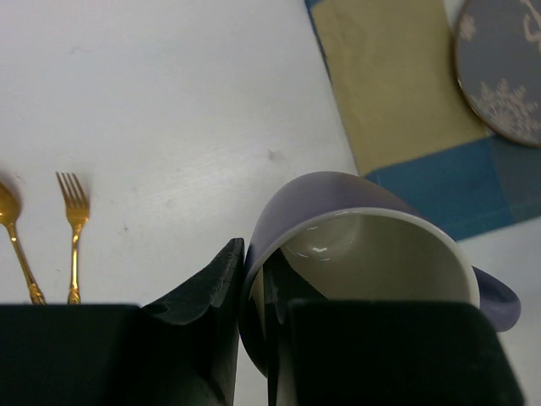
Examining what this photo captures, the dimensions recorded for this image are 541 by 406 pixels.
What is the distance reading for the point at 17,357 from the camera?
3.1 cm

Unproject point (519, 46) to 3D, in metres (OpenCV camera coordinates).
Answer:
(0.280, -0.179, 0.363)

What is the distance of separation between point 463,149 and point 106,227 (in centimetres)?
42.2

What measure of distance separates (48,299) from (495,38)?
59.0 cm

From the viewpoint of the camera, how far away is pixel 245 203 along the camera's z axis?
1.249ft

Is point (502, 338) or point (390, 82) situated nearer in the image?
point (390, 82)

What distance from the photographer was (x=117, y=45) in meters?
0.361

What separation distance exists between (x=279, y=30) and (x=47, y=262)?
0.376 metres

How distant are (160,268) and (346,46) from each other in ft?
1.073

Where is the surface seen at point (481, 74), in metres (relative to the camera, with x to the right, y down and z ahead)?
(0.237, -0.148, 0.361)

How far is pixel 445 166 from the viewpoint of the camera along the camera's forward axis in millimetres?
379

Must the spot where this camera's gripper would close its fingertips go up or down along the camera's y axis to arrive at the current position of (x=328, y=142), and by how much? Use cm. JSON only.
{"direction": "up", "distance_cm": 9.2}

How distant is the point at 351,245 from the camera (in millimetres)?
194

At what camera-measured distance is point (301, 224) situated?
0.106m

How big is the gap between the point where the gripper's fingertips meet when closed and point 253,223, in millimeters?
233

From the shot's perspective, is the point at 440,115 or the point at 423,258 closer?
the point at 423,258

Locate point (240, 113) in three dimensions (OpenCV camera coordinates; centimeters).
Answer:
(-3.0, -10.6, 37.0)

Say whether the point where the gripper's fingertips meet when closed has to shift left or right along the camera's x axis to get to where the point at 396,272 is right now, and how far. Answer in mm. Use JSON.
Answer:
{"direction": "right", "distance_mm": 69}

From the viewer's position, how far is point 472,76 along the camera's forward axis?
14.12 inches

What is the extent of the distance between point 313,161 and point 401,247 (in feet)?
0.760

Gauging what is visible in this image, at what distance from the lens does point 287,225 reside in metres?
0.113

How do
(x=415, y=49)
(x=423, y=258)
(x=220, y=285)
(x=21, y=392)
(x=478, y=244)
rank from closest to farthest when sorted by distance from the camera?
(x=21, y=392)
(x=220, y=285)
(x=423, y=258)
(x=415, y=49)
(x=478, y=244)

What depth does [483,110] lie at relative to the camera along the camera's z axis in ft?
1.182

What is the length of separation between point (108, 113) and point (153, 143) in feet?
0.195

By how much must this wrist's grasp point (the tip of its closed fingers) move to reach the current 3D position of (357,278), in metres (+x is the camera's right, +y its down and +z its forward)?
(0.055, 0.021, 0.030)

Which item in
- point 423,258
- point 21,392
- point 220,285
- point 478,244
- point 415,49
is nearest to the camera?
point 21,392

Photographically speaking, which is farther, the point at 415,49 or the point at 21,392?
the point at 415,49
